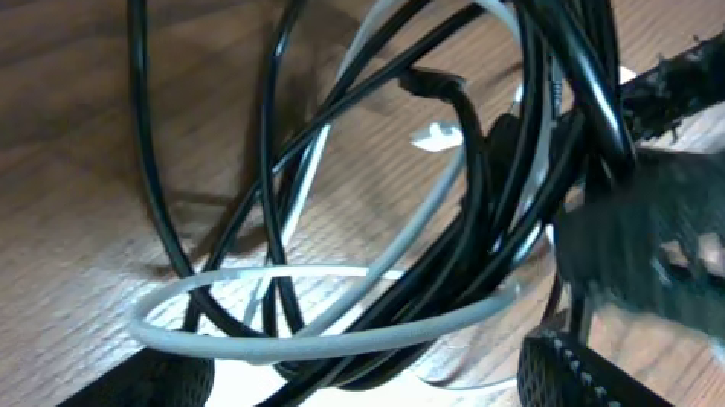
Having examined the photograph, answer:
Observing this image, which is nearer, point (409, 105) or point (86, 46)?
point (86, 46)

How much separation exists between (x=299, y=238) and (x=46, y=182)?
7.7 centimetres

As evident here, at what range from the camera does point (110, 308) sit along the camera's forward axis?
14.9cm

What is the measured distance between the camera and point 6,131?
135 mm

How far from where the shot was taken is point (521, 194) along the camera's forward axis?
0.293ft

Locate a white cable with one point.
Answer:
(336, 346)

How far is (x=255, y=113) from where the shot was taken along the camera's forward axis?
0.16 m

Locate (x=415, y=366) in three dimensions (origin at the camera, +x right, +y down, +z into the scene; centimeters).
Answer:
(2.1, 6.4, 19.6)

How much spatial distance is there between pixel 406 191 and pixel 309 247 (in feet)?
0.14

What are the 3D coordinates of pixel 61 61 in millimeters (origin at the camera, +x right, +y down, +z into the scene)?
(-85, -40, 139)

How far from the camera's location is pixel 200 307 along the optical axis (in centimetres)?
15.2

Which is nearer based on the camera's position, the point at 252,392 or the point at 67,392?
the point at 67,392

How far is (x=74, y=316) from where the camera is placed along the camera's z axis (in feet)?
0.48

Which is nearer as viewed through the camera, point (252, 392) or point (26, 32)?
point (26, 32)

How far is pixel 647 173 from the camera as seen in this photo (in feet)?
0.24

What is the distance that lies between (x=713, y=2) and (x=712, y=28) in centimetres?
1.4

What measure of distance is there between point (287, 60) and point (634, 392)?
0.14 metres

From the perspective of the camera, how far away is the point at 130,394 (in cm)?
7.3
